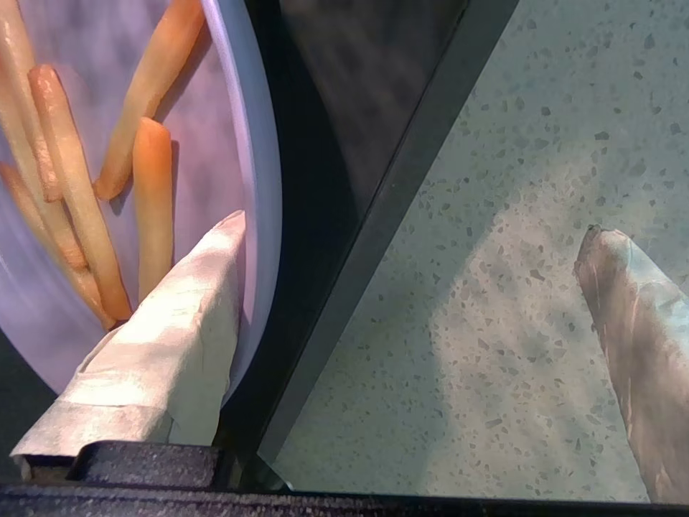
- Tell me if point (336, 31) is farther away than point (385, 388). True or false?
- false
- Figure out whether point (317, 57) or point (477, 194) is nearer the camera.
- point (317, 57)
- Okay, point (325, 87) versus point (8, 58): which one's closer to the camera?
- point (325, 87)
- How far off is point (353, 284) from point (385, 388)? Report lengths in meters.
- 0.087 metres
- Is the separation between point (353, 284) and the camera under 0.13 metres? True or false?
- false
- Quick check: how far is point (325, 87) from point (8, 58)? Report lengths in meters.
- 0.131 metres
